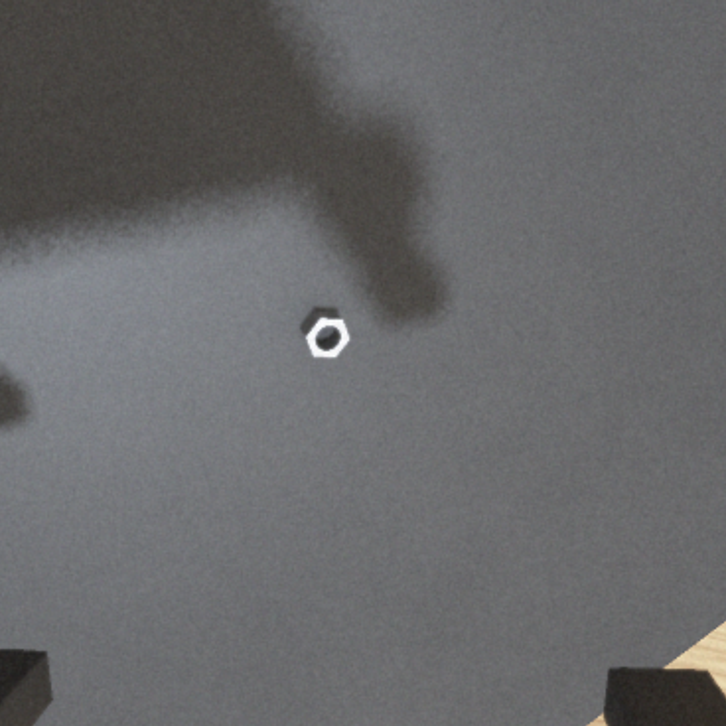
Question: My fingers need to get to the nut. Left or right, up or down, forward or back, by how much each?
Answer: 0.7 cm left, 4.4 cm up and 8.0 cm forward to reach the nut.

